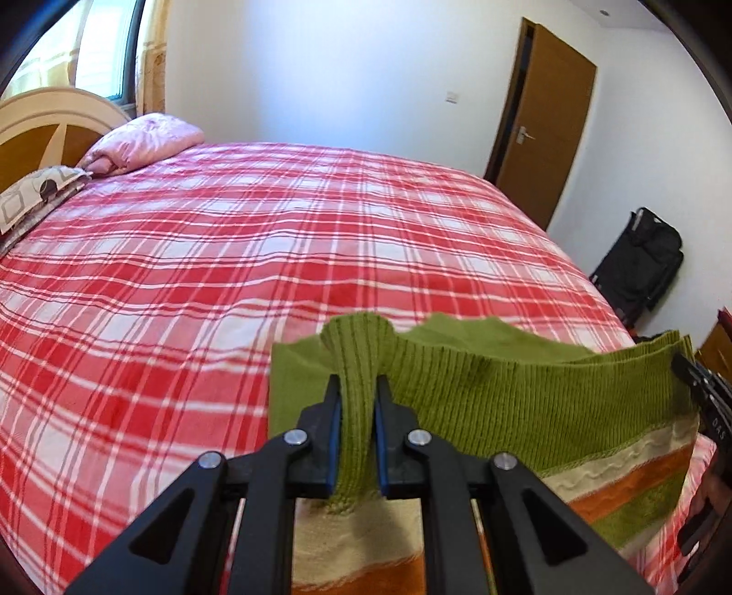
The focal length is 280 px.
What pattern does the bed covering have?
It has a red and white plaid pattern.

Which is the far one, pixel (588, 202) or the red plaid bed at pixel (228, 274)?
pixel (588, 202)

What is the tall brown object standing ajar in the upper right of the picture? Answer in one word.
Door

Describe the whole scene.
A bedroom with white walls is seen from close to a large bed, with a window at the upper left and a doorway at the back right. Black gripper jaws in the foreground are holding a knitted garment over the bed, and another gripper holds it at the right. A black bag leans against the wall on the right.

